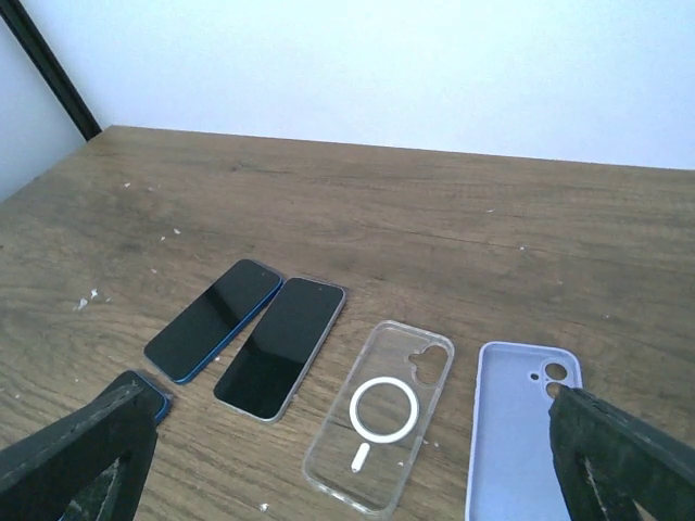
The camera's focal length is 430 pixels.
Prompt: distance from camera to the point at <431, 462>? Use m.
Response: around 0.309 metres

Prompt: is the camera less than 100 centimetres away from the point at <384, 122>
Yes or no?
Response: yes

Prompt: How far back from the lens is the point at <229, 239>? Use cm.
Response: around 53.0 centimetres

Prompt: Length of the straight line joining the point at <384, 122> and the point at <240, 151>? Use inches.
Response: around 9.6 inches

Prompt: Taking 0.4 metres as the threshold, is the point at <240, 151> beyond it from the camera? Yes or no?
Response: yes

